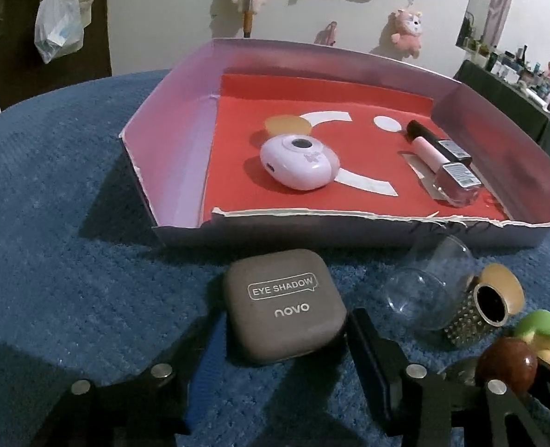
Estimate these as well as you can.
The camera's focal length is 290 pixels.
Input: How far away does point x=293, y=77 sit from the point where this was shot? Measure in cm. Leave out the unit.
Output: 27.7
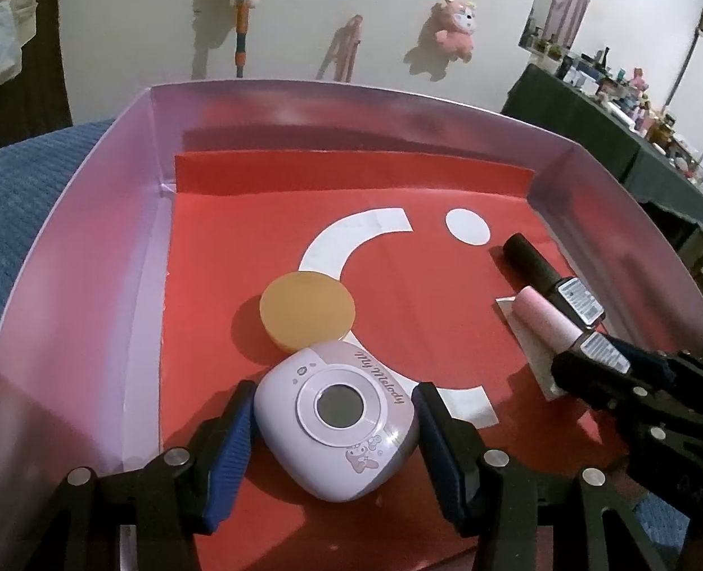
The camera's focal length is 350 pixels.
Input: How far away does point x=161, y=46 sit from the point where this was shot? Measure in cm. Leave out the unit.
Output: 85.0
